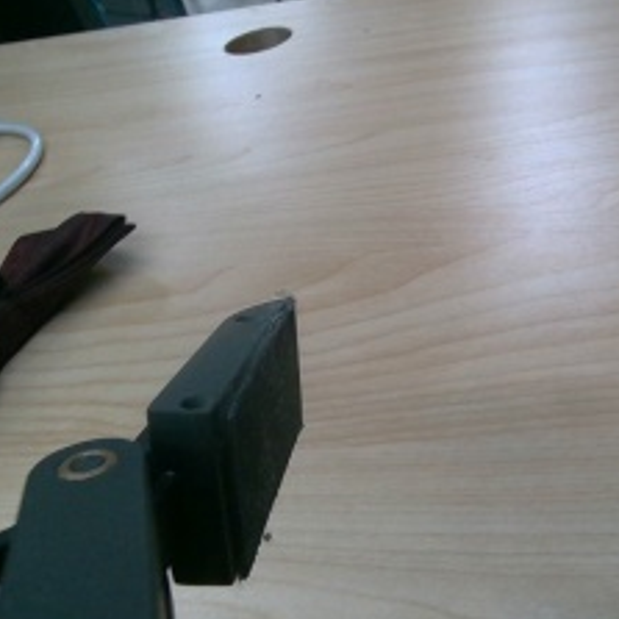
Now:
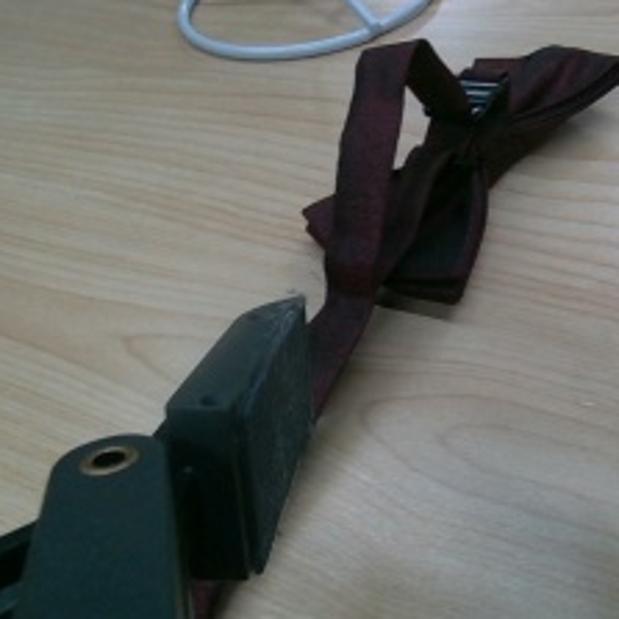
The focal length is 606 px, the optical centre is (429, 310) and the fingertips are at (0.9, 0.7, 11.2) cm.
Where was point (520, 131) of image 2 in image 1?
[27, 300]
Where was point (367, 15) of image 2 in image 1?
out of view
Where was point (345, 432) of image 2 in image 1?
out of view
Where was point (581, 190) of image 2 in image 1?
[94, 336]
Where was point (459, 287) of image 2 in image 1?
out of view
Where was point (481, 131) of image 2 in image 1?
out of view
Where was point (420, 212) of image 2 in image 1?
out of view
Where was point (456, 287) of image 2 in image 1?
out of view
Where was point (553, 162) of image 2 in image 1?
[79, 315]
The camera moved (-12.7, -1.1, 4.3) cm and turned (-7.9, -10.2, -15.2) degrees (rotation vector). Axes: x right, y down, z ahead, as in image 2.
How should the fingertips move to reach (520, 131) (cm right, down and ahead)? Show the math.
Match in image 1: (27, 300)
Lens distortion: small
Without the rotation = (27, 300) rotated by (7.9, 10.2, 15.2) degrees = (185, 137)
Disparity in x = 185 − 520 = -335 px
Pixels from centre = 185 − 429 = -244 px
Depth = (focal length × move right − pixels from centre × move ahead) / disparity = (606 × (-12.7) − (-244) × 4.3) / (-335) = (-7696.2 − (-1049.2)) / (-335) = -6647 / (-335) = 19.8 cm
Right of the camera = (x − centre x) × depth / focal length = (520 − 429) × 19.8 / 606 = 3.0 cm
Down from the camera = (y − centre y) × depth / focal length = (131 − 310) × 19.8 / 606 = -5.8 cm
Offset = (right, down, depth) − fingertips = (3.0, -5.8, 19.8) − (0.9, 0.7, 11.2) = (2.1, -6.5, 8.6) cm
Is that point where the fingertips would close? no
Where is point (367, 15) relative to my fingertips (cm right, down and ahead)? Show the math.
Match in image 1: out of view, so can't triangulate
Depth ≈ 26.8 cm
Right of the camera = (x − centre x) × depth / focal length = (367 − 429) × 26.8 / 606 = -2.7 cm
Down from the camera = (y − centre y) × depth / focal length = (15 − 310) × 26.8 / 606 = -13.0 cm
Offset = (right, down, depth) − fingertips = (-2.7, -13.0, 26.8) − (0.9, 0.7, 11.2) = (-3.6, -13.7, 15.6) cm
Is that point where the fingertips would close? no
